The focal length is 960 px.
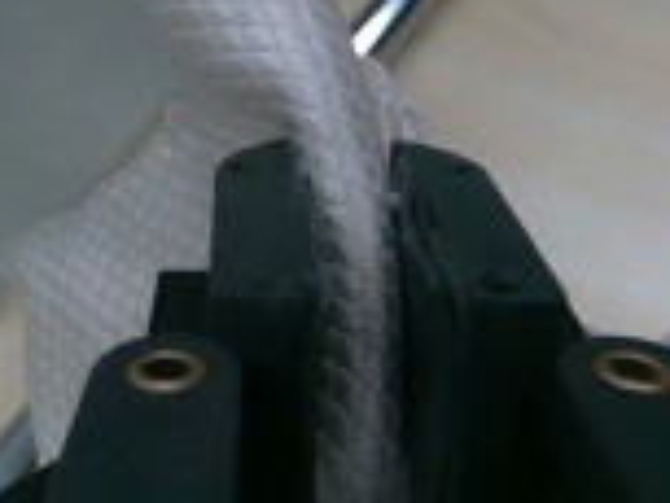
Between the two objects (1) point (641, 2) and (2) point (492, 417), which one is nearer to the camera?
(2) point (492, 417)

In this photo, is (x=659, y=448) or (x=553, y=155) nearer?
(x=659, y=448)

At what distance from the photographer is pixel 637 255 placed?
0.543 ft

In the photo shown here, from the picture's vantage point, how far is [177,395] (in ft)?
0.221

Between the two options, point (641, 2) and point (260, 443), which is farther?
point (641, 2)

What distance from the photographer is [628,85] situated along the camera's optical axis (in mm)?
183

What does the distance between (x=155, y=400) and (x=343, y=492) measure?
3.0 centimetres

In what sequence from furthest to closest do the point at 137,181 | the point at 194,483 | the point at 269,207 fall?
1. the point at 137,181
2. the point at 269,207
3. the point at 194,483

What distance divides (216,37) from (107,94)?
0.080 m

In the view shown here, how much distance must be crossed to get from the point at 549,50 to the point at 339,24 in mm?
80

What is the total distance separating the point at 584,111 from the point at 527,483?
11.5cm

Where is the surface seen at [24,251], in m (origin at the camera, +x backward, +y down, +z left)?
(-0.161, 0.000, 0.054)

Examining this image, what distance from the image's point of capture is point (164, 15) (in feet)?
0.418

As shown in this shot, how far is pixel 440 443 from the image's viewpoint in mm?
81

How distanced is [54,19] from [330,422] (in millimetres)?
144

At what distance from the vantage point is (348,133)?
106mm

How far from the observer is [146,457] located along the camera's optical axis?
0.202 feet

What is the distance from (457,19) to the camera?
19.4cm

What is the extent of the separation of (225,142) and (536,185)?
6.5cm

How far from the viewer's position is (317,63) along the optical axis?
11.2cm

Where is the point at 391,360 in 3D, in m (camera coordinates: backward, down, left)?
(-0.093, 0.010, -0.005)

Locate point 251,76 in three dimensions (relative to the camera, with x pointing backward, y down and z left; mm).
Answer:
(-116, -22, 10)

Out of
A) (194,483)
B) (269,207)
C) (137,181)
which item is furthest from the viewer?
(137,181)
